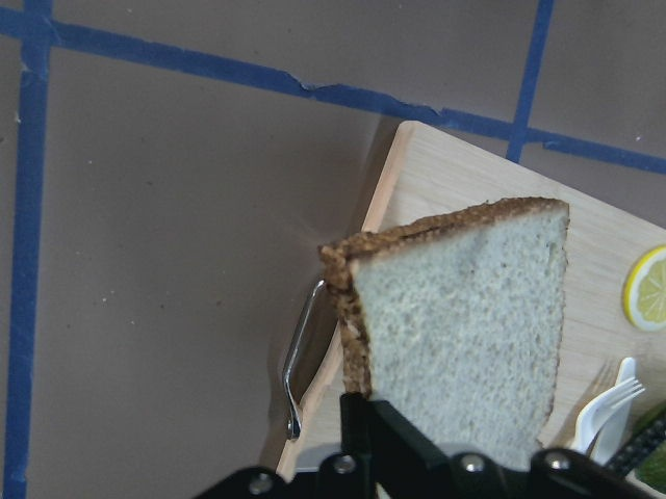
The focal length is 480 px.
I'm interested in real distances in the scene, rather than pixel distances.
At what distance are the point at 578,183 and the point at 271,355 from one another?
204 millimetres

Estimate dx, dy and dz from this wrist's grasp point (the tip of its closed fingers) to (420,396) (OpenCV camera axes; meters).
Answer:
(0.018, -0.007, 0.005)

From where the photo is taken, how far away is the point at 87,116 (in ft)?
0.647

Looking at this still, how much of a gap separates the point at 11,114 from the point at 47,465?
160mm

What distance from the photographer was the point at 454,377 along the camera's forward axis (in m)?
0.174

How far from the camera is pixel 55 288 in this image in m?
0.209

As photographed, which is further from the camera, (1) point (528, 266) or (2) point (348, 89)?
(2) point (348, 89)

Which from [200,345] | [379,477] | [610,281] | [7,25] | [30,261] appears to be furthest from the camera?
[610,281]

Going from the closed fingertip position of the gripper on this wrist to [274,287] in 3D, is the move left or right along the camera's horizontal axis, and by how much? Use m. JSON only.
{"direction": "left", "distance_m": 0.042}

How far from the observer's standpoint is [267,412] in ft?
0.845

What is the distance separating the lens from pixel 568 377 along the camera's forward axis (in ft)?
1.020

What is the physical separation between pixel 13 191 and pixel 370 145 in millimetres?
157

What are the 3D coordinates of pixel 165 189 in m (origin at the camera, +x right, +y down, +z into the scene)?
(-0.075, -0.026, 0.214)

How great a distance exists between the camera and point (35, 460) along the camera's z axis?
0.224 metres

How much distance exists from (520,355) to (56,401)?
205 mm

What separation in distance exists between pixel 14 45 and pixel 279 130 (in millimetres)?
107

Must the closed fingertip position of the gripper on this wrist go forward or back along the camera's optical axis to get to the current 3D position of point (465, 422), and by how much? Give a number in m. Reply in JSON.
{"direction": "forward", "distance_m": 0.023}

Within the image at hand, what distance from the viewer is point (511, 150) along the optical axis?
0.267m

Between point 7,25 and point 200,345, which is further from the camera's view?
point 200,345

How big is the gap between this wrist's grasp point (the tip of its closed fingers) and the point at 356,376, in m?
0.017

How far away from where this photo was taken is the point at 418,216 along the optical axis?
246 millimetres

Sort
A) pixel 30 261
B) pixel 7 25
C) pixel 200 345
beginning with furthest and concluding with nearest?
1. pixel 200 345
2. pixel 30 261
3. pixel 7 25

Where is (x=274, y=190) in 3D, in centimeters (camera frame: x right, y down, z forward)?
(-2.9, -2.8, 22.9)

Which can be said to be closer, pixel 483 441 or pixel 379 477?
pixel 379 477

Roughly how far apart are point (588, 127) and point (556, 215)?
0.120 m

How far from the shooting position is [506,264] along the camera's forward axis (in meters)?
0.178

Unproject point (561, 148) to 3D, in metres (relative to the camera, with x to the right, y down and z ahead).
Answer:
(0.129, -0.058, 0.276)
